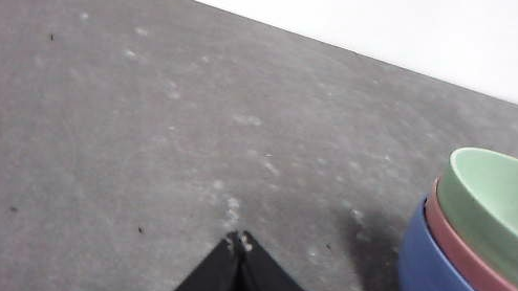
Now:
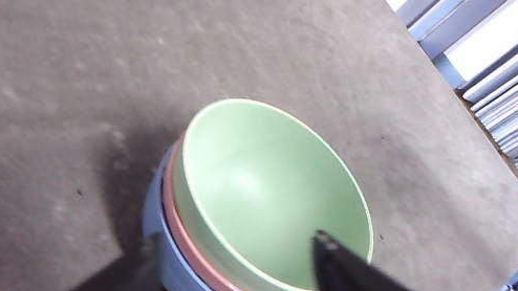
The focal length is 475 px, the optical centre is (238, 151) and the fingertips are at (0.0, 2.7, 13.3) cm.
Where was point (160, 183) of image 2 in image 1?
[423, 213]
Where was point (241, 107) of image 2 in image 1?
[508, 162]
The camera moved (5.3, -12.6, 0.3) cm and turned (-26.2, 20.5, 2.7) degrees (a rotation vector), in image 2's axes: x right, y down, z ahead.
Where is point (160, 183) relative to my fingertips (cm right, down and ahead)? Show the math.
In image 1: (423, 213)
Lens distortion: small
Without the rotation = (423, 213) rotated by (26.2, -20.5, -2.7) degrees = (244, -14)
Shift in y = -14 − 183 = -197 px
Pixels from centre = -14 − 151 = -165 px
Depth = (focal length × move down − pixels from centre × move ahead) / shift = (475 × (-12.6) − (-165) × 0.3) / (-197) = (-5985 − (-49.5)) / (-197) = -5935.5 / (-197) = 30.1 cm
Right of the camera = (x − centre x) × depth / focal length = (160 − 238) × 30.1 / 475 = -4.9 cm
Down from the camera = (y − centre y) × depth / focal length = (183 − 151) × 30.1 / 475 = 2.0 cm
Offset = (right, down, depth) − fingertips = (-4.9, 2.0, 30.1) − (0.0, 2.7, 13.3) = (-4.9, -0.7, 16.8) cm
Between the fingers? no
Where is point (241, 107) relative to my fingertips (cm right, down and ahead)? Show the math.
In image 1: (508, 162)
Lens distortion: small
Without the rotation = (508, 162) rotated by (26.2, -20.5, -2.7) degrees = (322, -67)
Shift in y = -67 − 107 = -174 px
Pixels from centre = -67 − 151 = -218 px
Depth = (focal length × move down − pixels from centre × move ahead) / shift = (475 × (-12.6) − (-218) × 0.3) / (-174) = (-5985 − (-65.4)) / (-174) = -5919.6 / (-174) = 34.0 cm
Right of the camera = (x − centre x) × depth / focal length = (241 − 238) × 34.0 / 475 = 0.2 cm
Down from the camera = (y − centre y) × depth / focal length = (107 − 151) × 34.0 / 475 = -3.1 cm
Offset = (right, down, depth) − fingertips = (0.2, -3.1, 34.0) − (0.0, 2.7, 13.3) = (0.2, -5.8, 20.7) cm
Between the fingers? no
